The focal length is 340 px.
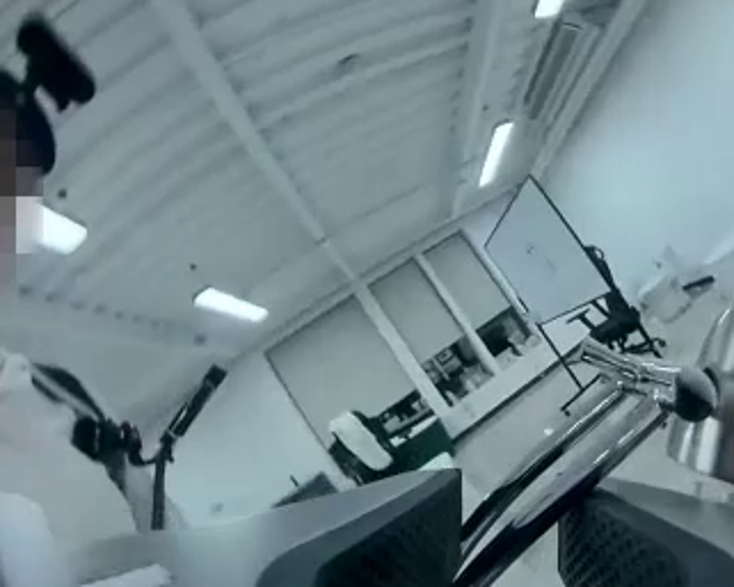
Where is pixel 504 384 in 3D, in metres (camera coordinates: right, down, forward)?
(1.635, 1.159, 3.978)

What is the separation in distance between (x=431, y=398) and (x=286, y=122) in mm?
3362

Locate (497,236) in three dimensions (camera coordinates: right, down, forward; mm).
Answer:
(1024, -475, 2648)

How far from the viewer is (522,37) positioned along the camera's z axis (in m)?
2.224

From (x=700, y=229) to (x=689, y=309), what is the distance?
0.837 meters

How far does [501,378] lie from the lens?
400.5 cm

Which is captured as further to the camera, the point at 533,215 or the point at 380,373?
the point at 380,373

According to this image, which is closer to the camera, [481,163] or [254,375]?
[481,163]

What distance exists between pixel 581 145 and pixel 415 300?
112.77 inches

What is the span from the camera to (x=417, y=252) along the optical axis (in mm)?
4677

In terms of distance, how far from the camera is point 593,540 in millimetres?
62

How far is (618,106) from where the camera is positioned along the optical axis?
246.8 centimetres

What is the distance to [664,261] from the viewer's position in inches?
108.23

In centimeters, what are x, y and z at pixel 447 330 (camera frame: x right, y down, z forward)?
(100.5, 47.8, 441.2)

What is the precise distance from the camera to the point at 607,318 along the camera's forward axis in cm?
255.9

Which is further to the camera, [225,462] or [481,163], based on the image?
[225,462]

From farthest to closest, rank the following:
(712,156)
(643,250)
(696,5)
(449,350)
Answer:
(449,350) > (643,250) > (712,156) > (696,5)

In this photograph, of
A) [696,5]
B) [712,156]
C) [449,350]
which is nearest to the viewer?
[696,5]

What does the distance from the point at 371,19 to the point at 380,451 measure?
10.492 ft

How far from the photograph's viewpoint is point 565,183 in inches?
155.20

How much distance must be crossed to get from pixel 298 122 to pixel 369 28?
2.517 feet

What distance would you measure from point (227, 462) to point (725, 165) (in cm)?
654.8

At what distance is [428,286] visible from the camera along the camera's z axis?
15.069 ft
